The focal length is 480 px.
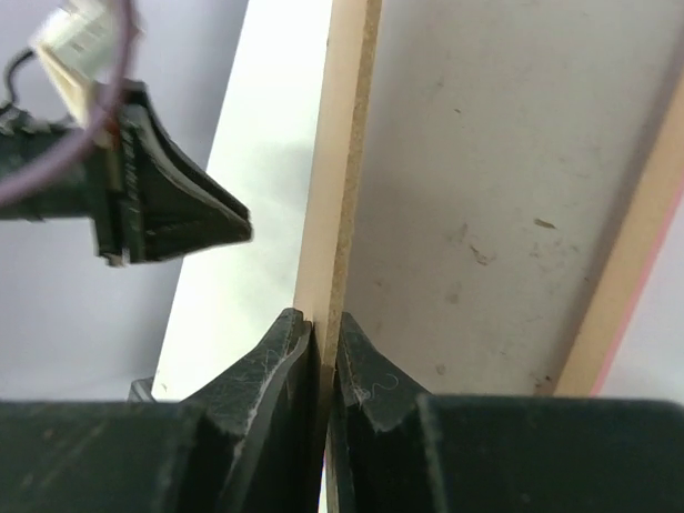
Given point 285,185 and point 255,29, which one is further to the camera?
point 255,29

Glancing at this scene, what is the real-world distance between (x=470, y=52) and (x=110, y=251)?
0.262 metres

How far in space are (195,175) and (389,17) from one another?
19.2cm

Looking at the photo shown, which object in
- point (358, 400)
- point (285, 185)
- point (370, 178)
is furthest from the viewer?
point (285, 185)

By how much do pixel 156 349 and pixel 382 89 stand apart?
467mm

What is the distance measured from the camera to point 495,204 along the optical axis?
0.296 meters

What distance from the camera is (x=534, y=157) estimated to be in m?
0.281

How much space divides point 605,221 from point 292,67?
12.35 inches

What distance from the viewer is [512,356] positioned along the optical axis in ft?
0.918

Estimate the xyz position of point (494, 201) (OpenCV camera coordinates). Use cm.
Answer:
(9.2, -3.3, 29.6)

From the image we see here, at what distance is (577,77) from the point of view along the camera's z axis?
26.8 cm

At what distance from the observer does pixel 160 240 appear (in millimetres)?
309

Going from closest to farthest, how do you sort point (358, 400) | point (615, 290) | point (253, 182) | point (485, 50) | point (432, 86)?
point (358, 400) < point (615, 290) < point (485, 50) < point (432, 86) < point (253, 182)

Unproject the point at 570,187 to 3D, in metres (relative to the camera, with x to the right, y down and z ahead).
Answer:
(0.124, -0.038, 0.266)

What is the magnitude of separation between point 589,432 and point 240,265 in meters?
0.467

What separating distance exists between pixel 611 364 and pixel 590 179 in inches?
3.79

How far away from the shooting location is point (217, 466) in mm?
46

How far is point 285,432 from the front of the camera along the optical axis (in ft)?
0.284

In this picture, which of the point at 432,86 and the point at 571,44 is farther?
the point at 432,86

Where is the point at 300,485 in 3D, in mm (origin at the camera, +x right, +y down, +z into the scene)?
(-9, 47, 98)

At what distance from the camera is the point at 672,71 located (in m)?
0.237

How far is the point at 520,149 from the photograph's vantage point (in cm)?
28.8

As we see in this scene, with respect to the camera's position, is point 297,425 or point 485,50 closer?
point 297,425
